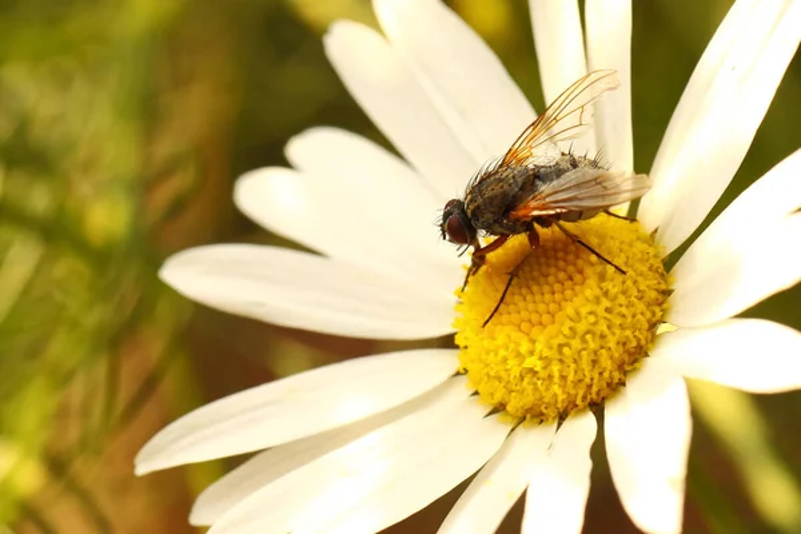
> Measure longest side of the elongated white petal at (x=297, y=406). (in cm) Reply in plain English.
Around 1.5 cm, longest side.
> Give the depth of the elongated white petal at (x=297, y=406) relative to the camera. (in cm) Reply in plain English.
Close to 7.3 cm.
